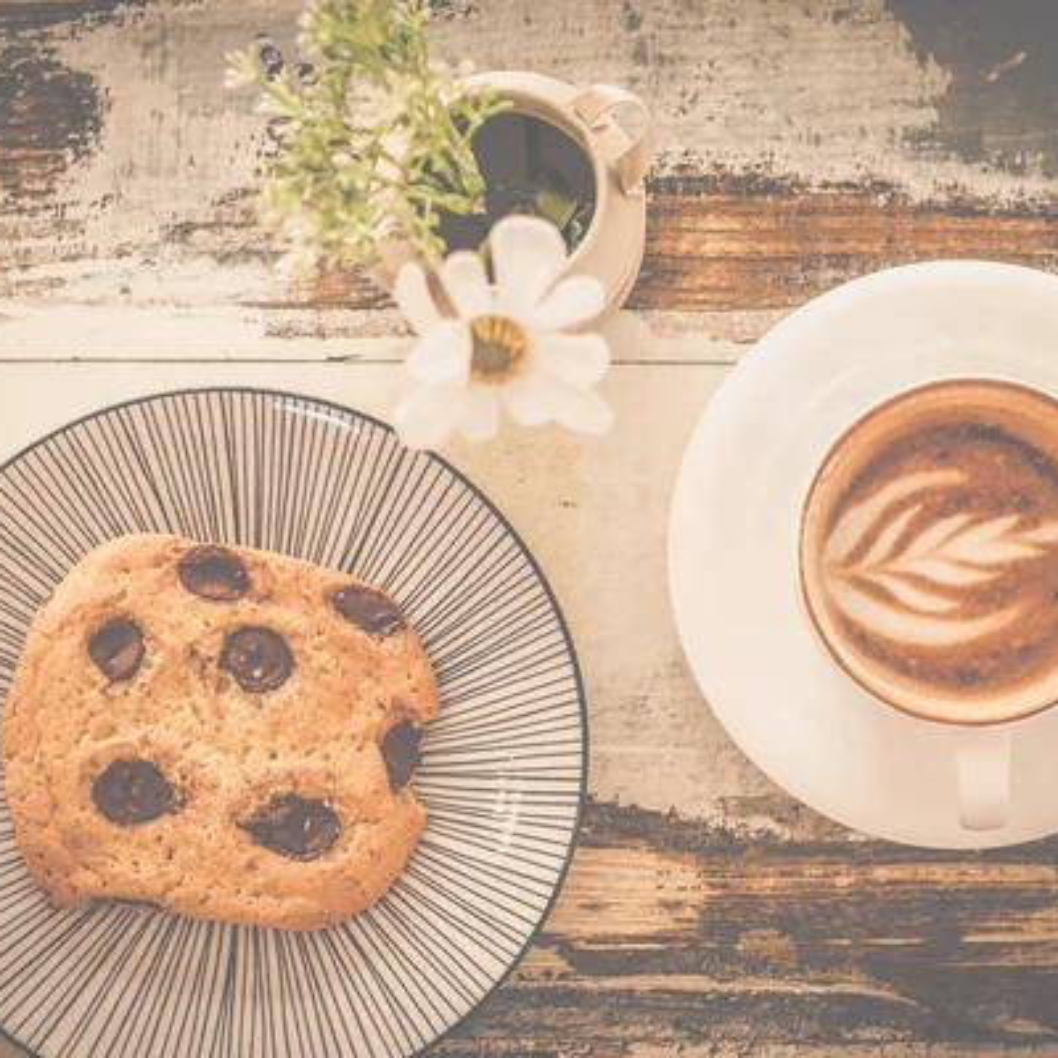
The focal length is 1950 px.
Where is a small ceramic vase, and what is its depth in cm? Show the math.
Position in the image: (607, 165)
Endpoints: (572, 85), (599, 324)
Span in pixels = √((599 - 572)² + (324 - 85)²) = 241 px
True span ≈ 5.7 cm
Depth = focal length × true span / span in pixels = 1950 × 5.7 / 241 = 46.1 cm
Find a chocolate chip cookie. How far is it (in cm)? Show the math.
Position in the image: (218, 733)
Endpoints: (6, 707), (413, 760)
Span in pixels = √((413 - 6)² + (760 - 707)²) = 410 px
True span ≈ 10.6 cm
Depth = focal length × true span / span in pixels = 1950 × 10.6 / 410 = 50.4 cm
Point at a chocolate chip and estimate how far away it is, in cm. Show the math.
Position in the image: (294, 826)
Endpoints: (244, 823), (339, 834)
Span in pixels = √((339 - 244)² + (834 - 823)²) = 96 px
True span ≈ 2.5 cm
Depth = focal length × true span / span in pixels = 1950 × 2.5 / 96 = 50.8 cm
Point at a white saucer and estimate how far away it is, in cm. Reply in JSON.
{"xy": [763, 548], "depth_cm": 49.0}
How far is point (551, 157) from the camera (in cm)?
47.6
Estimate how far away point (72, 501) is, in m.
0.52
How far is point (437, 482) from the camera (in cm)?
51.1
